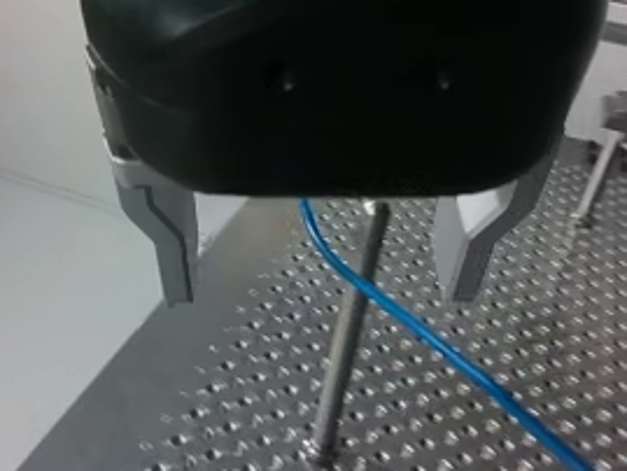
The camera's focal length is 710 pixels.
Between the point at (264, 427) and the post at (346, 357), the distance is 0.082 m.
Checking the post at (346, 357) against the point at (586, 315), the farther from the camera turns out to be the point at (586, 315).
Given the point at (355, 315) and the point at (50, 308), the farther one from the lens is the point at (50, 308).
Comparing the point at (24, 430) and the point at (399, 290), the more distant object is the point at (24, 430).
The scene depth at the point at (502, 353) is 0.459 m.
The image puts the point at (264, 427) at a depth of 0.381 m.
